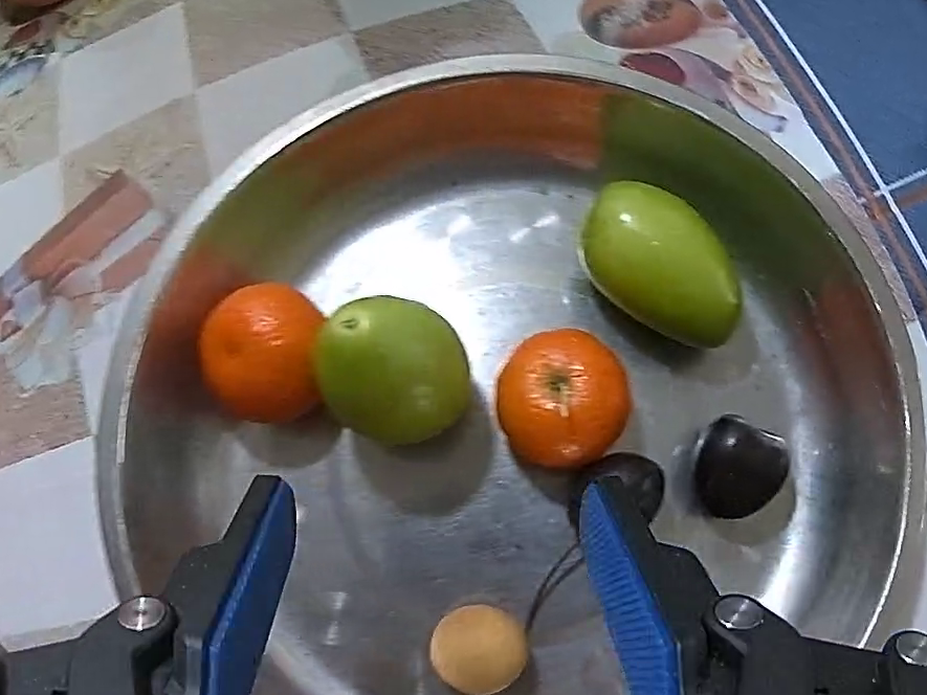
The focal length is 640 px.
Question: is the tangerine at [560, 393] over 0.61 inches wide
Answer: yes

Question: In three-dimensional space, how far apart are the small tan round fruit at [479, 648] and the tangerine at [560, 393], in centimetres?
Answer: 6.8 centimetres

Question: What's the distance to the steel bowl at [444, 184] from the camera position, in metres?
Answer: 0.203 metres

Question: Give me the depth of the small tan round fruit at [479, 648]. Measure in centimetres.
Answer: 14.7 centimetres

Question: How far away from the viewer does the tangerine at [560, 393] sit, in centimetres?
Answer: 15.6 centimetres

